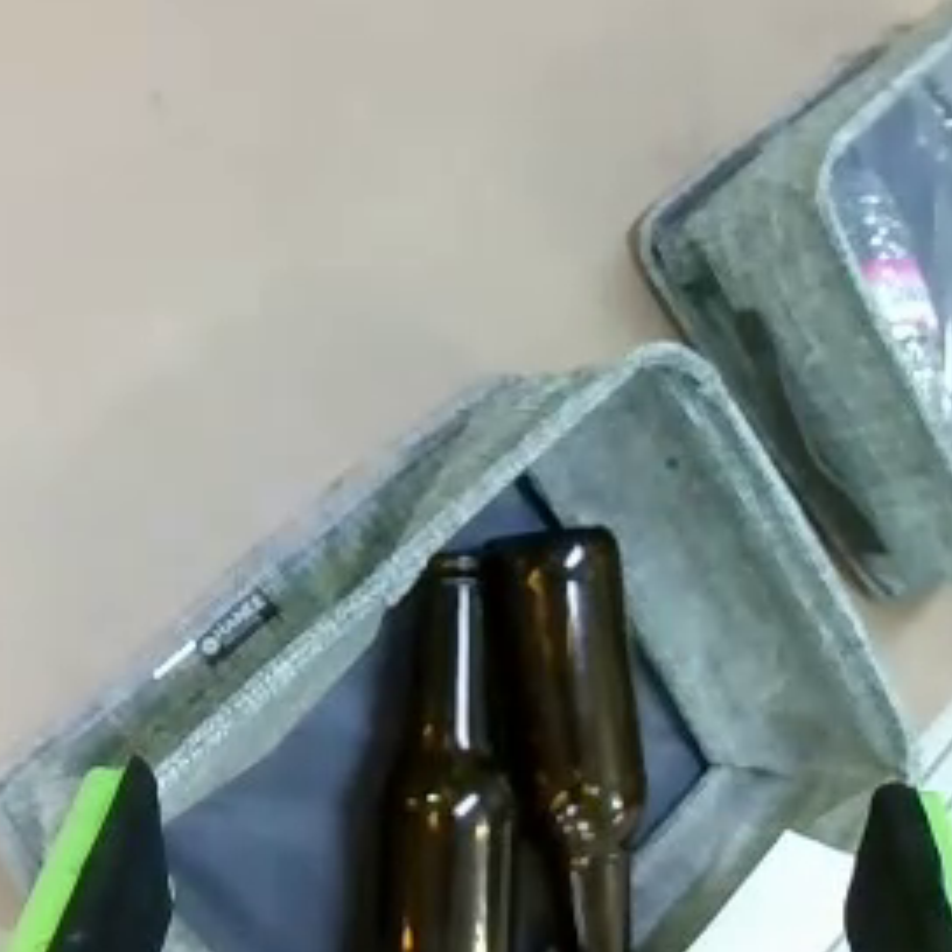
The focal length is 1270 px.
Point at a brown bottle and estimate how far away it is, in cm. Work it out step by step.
Position in the image: (453, 817)
Opposite edges: (391, 822), (513, 826)
Size in pixels = √((513 − 391)² + (826 − 822)²) = 122 px
Real size ≈ 4.5 cm
Depth = focal length × real size / size in pixels = 1270 × 4.5 / 122 = 46.8 cm
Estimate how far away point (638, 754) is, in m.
0.477
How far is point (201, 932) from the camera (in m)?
0.439
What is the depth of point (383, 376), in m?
0.508
